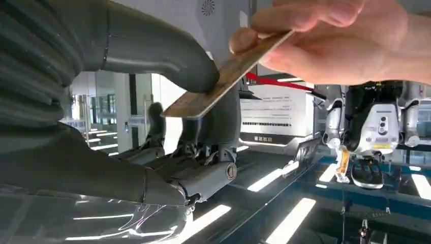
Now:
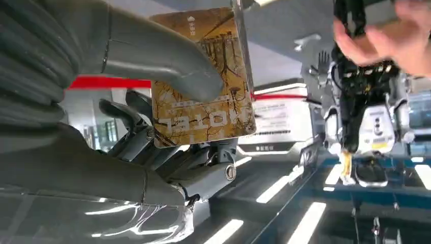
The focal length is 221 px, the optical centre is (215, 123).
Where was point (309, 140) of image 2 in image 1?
[308, 136]
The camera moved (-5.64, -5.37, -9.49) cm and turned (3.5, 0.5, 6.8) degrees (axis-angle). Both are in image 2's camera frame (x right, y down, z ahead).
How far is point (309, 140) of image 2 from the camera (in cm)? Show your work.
Same point in image 1: (308, 136)
Lens distortion: small
Without the rotation = (308, 136) rotated by (-3.5, -0.5, -6.8) degrees = (308, 138)
Disparity in y = 138 - 140 = -2 px, too small to triangulate
Depth ≈ 727.2 cm
